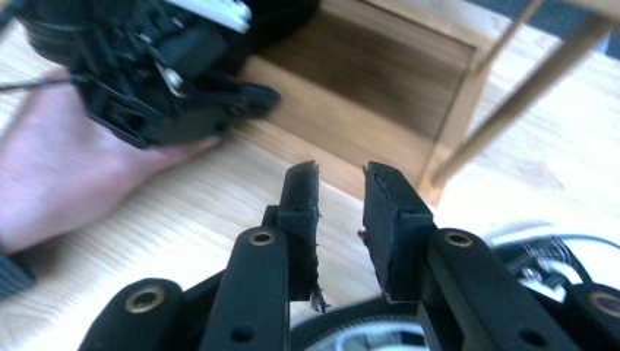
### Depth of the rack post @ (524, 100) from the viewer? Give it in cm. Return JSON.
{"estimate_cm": 15.6}

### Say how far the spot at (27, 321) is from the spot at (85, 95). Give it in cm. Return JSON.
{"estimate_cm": 15.9}

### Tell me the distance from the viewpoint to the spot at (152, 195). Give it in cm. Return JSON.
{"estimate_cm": 24.2}

